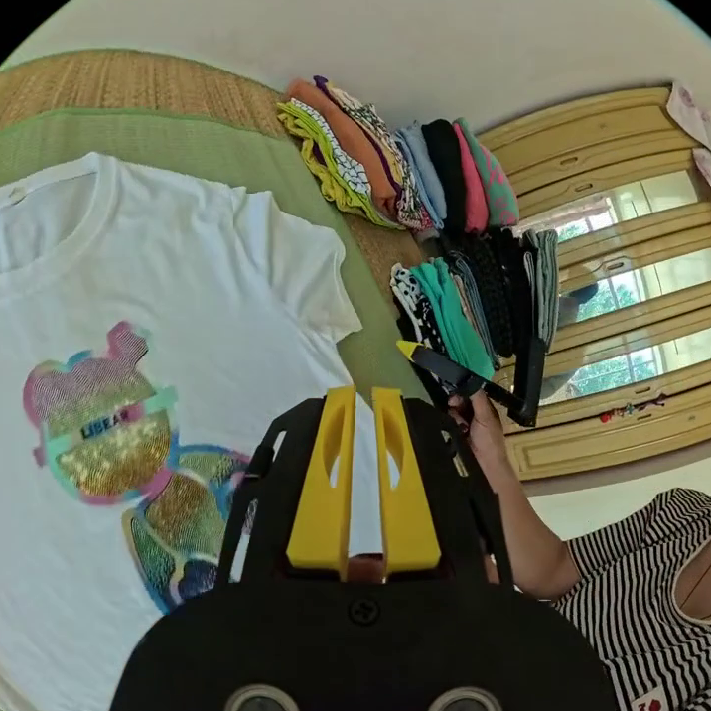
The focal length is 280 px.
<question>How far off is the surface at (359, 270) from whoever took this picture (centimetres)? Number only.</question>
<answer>62.4</answer>
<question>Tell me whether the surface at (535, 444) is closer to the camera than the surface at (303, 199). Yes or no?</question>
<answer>no</answer>
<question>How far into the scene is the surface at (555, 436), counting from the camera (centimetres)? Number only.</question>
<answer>145.8</answer>
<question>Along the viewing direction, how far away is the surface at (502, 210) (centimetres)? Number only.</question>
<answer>91.8</answer>
